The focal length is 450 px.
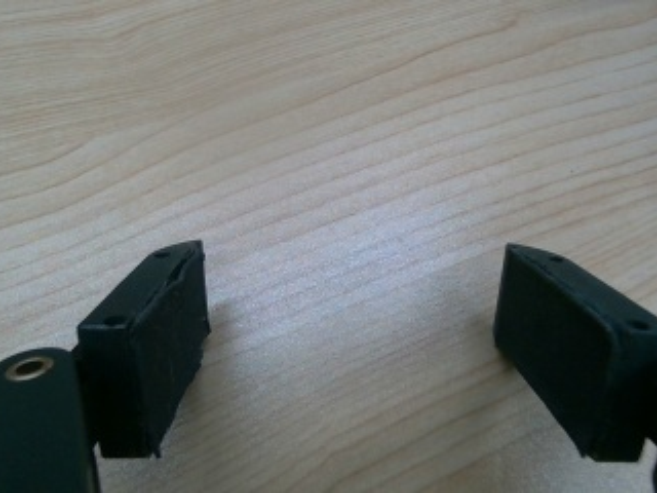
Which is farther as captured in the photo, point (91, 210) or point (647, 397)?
point (91, 210)

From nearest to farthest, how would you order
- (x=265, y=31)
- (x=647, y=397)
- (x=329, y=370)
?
(x=647, y=397)
(x=329, y=370)
(x=265, y=31)

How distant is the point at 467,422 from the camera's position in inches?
3.86

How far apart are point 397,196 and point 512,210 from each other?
0.032 meters

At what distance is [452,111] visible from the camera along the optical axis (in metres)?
0.144

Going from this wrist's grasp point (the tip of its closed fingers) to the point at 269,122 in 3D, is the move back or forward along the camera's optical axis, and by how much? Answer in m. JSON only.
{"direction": "forward", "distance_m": 0.025}

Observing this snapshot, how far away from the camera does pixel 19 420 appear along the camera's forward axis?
0.052m

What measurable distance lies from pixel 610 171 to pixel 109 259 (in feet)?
0.473

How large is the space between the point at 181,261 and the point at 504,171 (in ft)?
0.318

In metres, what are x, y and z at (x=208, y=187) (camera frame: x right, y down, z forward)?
(-0.034, -0.017, 0.126)

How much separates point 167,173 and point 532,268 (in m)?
0.099

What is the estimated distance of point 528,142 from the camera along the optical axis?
0.139 m

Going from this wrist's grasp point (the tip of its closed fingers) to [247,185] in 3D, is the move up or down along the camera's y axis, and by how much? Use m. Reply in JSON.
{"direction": "up", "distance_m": 0.025}

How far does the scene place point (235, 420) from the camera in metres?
0.096

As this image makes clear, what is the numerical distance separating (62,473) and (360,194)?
0.320ft

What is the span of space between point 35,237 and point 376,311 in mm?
92

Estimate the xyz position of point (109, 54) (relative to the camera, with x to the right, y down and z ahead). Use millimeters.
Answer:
(-77, -67, 152)

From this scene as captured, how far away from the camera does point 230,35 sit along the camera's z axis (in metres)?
0.159

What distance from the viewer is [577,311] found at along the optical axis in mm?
70

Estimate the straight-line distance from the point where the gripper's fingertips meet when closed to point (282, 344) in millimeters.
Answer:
24

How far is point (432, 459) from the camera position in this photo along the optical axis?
9.4cm

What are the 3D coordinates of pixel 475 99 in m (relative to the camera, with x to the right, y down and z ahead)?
(0.048, -0.048, 0.148)

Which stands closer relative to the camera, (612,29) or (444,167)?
(444,167)

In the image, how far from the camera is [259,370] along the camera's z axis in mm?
101

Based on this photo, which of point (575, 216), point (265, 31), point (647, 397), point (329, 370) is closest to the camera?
point (647, 397)

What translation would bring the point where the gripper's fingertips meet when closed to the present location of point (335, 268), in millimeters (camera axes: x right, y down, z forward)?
(-3, -2, 1)

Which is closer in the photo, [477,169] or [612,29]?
[477,169]
